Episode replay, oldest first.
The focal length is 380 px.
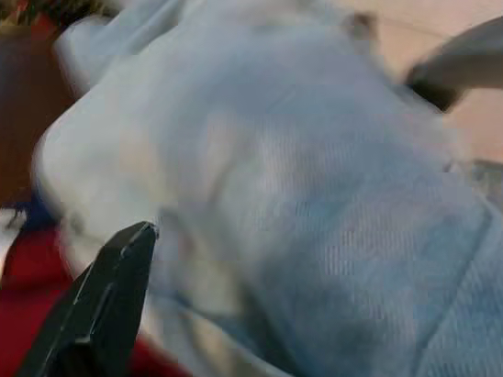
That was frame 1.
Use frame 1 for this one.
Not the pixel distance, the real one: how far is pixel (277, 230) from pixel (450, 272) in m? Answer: Approximately 0.040 meters.
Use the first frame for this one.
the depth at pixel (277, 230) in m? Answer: About 0.097 meters from the camera.
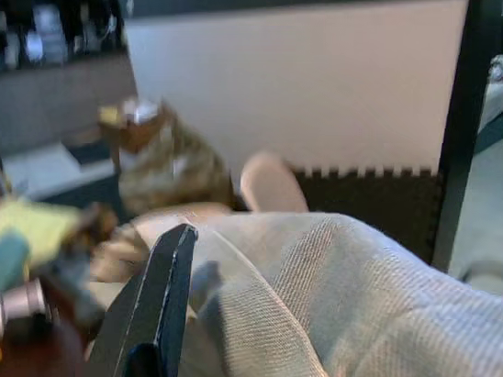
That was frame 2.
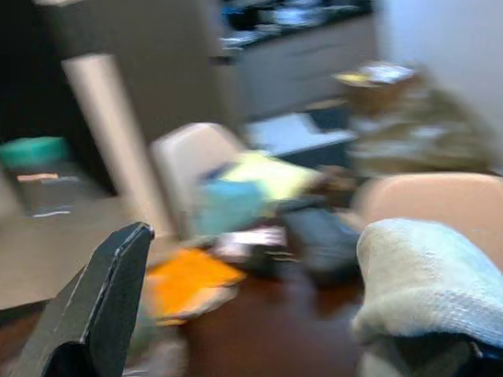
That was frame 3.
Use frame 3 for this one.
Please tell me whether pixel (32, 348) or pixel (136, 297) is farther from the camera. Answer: Pixel (136, 297) is farther.
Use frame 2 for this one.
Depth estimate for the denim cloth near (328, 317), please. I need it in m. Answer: About 0.092 meters.
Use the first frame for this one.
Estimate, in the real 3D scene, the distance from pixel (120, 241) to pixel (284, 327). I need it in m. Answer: They're about 0.046 meters apart.
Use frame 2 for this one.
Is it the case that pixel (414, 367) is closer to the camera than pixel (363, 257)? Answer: yes
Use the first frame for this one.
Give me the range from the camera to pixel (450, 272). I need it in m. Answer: Pixel (450, 272) sits about 0.077 meters away.
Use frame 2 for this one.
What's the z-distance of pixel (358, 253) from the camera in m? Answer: I'd estimate 0.098 meters.
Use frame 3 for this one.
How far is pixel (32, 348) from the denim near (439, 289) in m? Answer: About 0.077 meters apart.
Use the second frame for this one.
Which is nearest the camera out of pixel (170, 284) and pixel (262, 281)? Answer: That's pixel (170, 284).
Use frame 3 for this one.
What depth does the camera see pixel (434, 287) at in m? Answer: Around 0.076 meters.
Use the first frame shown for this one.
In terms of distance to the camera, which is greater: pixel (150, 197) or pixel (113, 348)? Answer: Pixel (150, 197), by depth.
